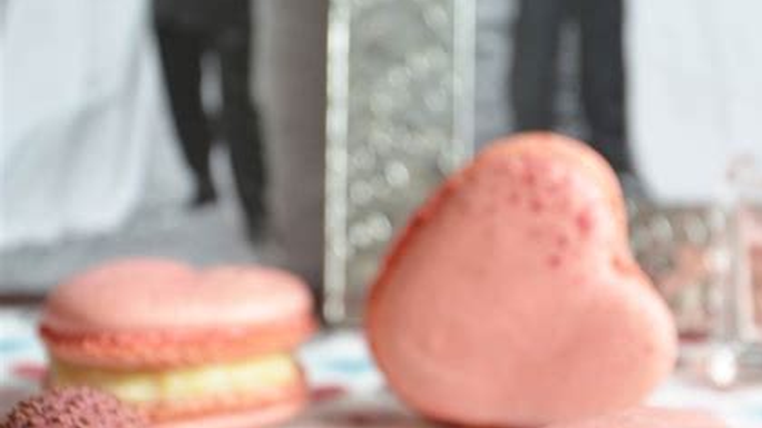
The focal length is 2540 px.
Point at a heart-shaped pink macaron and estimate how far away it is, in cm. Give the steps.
Position in the image: (519, 294)
Opposite edges: (410, 403), (621, 196)
Size in the image = √((621 − 410)² + (403 − 196)²) = 296 px
True size ≈ 5.5 cm
Distance from the camera = focal length × true size / size in the image = 2540 × 5.5 / 296 = 47.2 cm
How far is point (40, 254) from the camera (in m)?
0.59
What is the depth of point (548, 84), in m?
0.57
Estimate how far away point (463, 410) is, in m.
0.48
